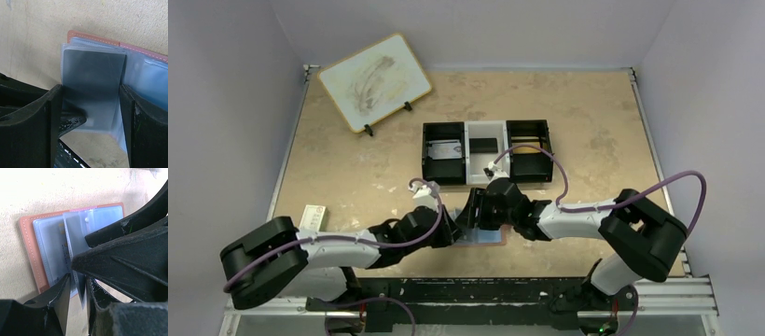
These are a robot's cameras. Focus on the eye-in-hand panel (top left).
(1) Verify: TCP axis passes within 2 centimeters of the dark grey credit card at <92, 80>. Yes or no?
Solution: Yes
